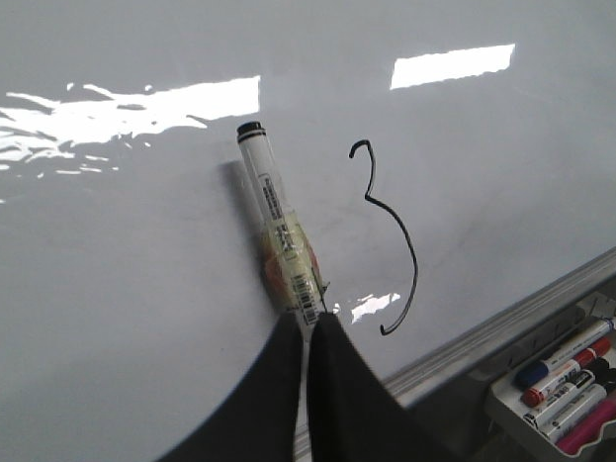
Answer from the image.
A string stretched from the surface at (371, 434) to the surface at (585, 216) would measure 39.4 cm.
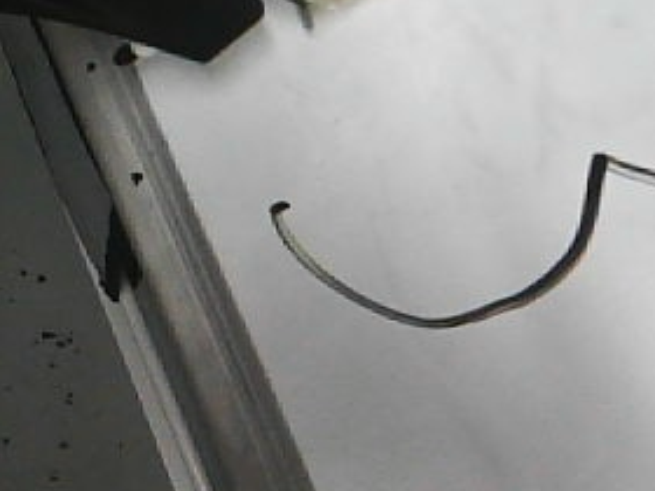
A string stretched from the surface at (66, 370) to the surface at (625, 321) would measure 99.6 cm.
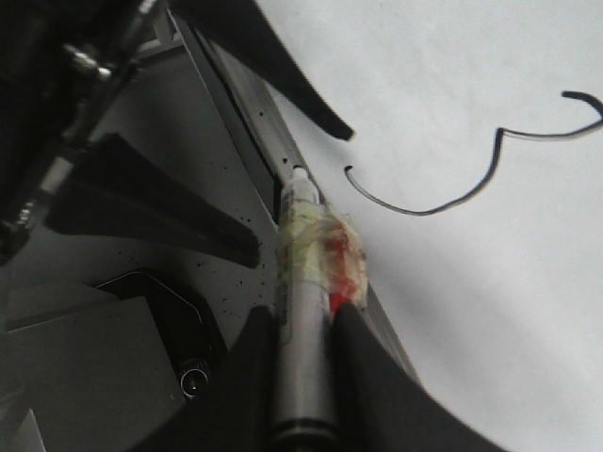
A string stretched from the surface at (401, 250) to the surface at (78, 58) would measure 17.2 cm.
